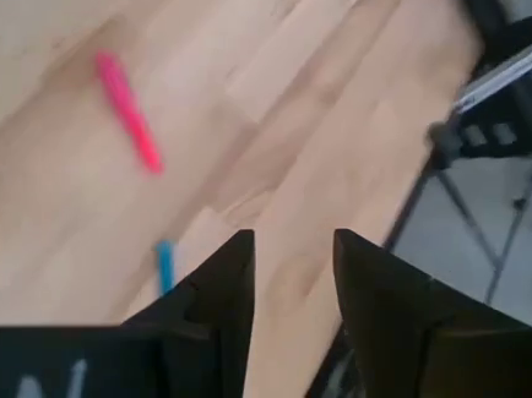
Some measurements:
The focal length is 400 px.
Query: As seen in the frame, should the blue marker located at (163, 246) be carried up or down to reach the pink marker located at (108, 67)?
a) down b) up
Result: b) up
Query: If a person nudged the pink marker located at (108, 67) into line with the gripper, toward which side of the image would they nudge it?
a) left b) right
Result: b) right
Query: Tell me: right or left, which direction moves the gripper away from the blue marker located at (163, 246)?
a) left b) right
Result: b) right
